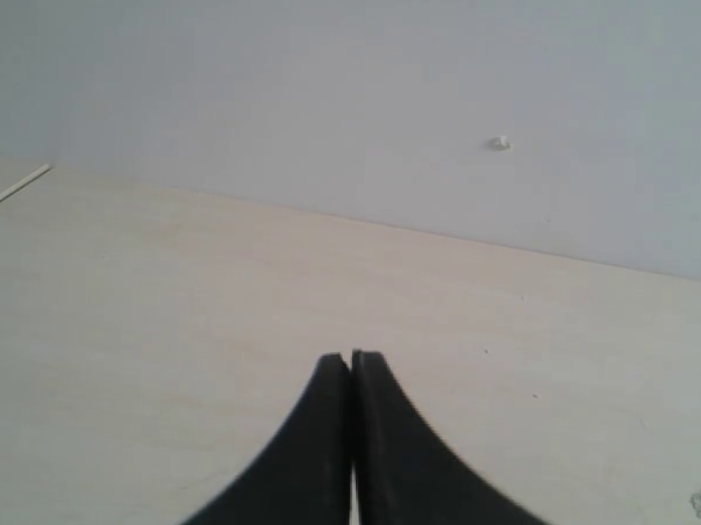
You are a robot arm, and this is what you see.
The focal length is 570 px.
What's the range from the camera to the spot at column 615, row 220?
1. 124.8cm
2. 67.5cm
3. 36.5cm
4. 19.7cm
2.
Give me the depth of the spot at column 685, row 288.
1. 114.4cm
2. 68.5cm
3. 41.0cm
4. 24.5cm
2.
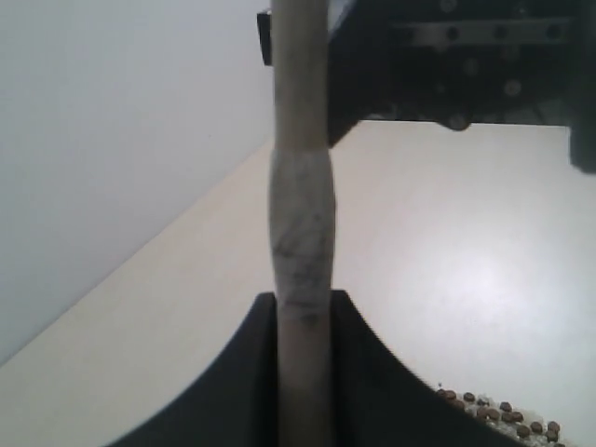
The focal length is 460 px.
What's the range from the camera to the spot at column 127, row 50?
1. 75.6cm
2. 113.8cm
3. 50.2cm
3.
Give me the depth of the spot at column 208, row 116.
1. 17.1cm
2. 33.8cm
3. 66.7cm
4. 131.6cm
3.
